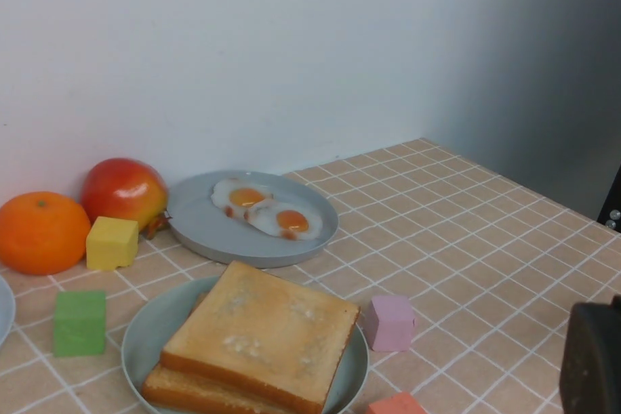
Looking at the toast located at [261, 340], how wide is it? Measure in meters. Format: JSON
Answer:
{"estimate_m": 0.113}
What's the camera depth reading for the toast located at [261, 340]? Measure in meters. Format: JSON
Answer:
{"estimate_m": 0.446}
